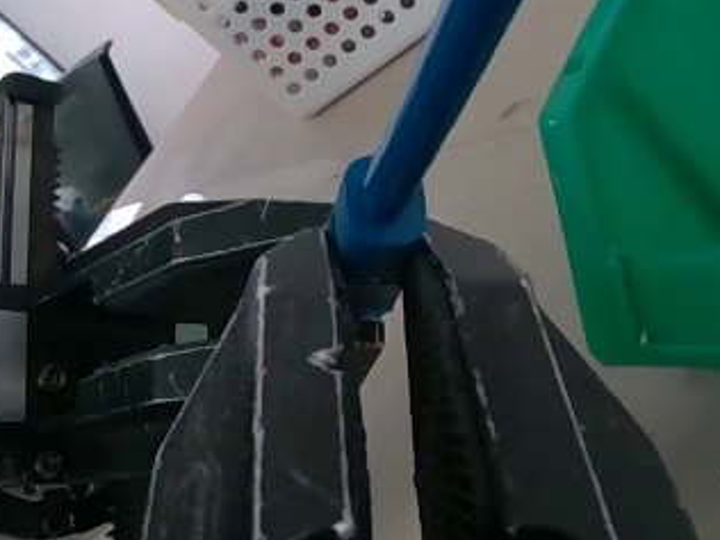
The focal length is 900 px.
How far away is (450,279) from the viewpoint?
0.082 m

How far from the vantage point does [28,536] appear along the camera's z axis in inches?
6.79

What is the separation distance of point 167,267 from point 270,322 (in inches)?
3.46

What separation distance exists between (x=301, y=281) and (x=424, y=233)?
0.049 ft

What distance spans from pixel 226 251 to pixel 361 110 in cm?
34.2

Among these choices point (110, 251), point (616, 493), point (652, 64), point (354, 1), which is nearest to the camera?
point (616, 493)

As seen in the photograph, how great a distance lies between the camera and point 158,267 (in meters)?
0.161

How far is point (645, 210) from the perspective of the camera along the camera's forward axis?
0.214 m

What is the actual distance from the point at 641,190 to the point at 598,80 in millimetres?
28

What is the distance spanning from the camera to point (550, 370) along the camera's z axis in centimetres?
7.3

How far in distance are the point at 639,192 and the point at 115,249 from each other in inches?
4.75

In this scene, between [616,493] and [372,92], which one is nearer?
[616,493]

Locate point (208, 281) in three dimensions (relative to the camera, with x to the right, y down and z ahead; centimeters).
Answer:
(-2.8, 0.2, 16.3)

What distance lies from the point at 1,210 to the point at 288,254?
106 millimetres

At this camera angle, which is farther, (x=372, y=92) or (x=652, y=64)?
(x=372, y=92)

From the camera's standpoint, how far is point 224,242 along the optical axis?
156mm

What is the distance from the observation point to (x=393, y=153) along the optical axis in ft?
0.267

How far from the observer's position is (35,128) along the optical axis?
0.599 ft

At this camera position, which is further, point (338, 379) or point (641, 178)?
point (641, 178)

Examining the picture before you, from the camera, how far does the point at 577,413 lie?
69 millimetres

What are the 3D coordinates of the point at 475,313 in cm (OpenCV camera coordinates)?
(0.9, 0.3, 7.7)

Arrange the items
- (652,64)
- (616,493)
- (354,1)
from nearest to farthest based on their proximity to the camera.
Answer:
(616,493), (652,64), (354,1)

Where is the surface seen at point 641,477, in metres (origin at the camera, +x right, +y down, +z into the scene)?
(0.019, 0.014, 0.066)
